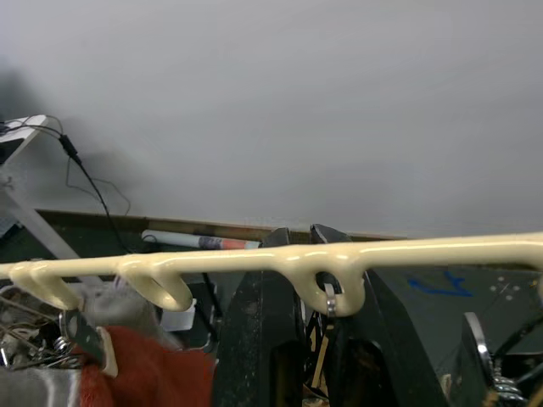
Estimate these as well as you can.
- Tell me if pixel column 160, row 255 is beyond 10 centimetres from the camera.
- No.
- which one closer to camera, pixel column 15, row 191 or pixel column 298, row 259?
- Pixel column 298, row 259.
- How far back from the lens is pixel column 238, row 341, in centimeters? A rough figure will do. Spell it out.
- Six centimetres.
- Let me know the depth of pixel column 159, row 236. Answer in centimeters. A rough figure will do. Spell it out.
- One hundred twenty-one centimetres.
